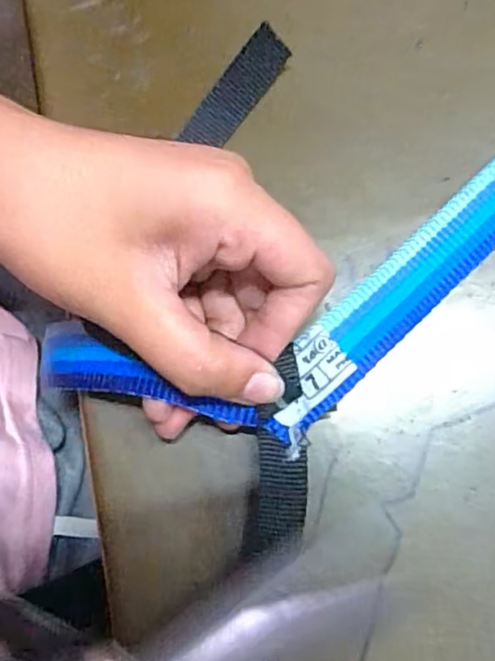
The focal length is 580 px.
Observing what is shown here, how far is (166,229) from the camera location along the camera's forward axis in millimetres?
164

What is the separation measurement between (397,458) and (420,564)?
35 millimetres

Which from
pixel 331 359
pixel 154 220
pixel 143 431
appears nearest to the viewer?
pixel 154 220

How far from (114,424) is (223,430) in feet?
0.13

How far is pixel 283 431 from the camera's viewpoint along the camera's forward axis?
18.8 centimetres

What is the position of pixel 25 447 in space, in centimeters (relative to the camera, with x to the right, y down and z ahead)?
(-11.6, 6.2, 31.4)

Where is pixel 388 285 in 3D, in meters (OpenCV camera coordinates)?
(0.052, -0.017, 0.209)

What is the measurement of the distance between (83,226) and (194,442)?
0.09 meters

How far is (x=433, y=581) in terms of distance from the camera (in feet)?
0.63

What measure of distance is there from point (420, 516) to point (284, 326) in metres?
0.08

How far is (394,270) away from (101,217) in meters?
0.11

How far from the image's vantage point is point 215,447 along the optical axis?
0.21 meters

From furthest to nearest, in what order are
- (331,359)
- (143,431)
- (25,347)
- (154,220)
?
(25,347), (143,431), (331,359), (154,220)

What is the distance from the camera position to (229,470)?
20.6cm

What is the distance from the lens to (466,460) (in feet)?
0.65

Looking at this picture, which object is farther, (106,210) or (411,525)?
(411,525)

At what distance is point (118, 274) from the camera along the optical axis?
0.16 m

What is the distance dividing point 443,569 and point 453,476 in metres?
0.03

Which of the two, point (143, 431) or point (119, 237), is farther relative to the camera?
point (143, 431)

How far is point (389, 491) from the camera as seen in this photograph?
0.649ft

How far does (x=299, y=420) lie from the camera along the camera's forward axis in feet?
0.62

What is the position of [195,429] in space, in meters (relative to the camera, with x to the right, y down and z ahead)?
(-0.018, 0.036, 0.209)

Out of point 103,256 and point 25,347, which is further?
point 25,347
